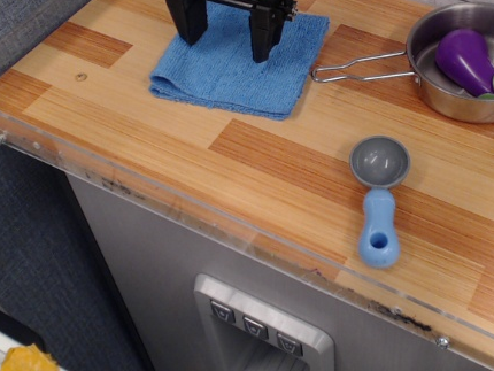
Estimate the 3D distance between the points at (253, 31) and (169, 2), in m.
0.063
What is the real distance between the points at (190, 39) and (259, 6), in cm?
7.6
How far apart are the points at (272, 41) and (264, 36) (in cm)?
3.0
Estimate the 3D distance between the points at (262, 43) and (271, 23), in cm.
1.9
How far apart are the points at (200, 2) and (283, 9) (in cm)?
7.7
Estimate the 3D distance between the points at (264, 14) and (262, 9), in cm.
0.3
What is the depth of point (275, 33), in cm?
49.0
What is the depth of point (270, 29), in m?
0.458
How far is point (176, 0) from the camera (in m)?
0.472
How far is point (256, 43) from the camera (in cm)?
47.0
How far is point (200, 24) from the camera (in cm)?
50.7
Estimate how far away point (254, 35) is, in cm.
46.5
